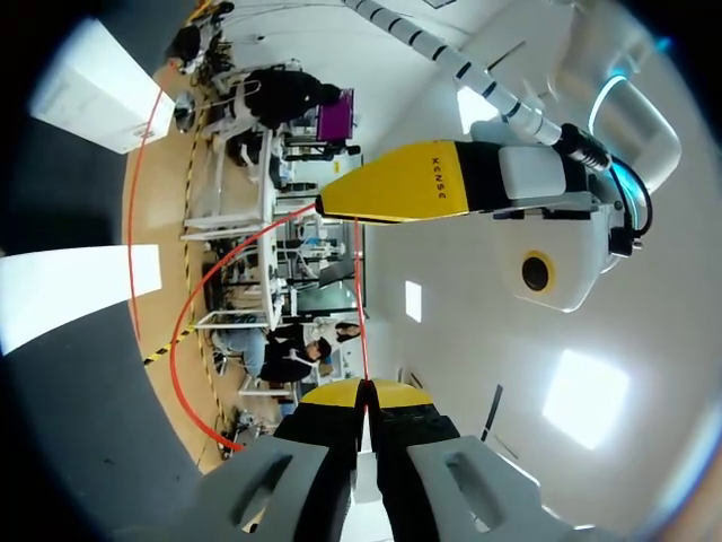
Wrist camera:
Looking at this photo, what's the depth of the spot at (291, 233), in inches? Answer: 124.8
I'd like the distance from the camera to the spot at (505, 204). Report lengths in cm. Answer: 7.6
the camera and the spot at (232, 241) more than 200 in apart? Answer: No
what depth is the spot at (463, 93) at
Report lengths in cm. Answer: 187.0
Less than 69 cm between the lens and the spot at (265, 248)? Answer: No
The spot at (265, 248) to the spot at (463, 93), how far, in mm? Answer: 2547
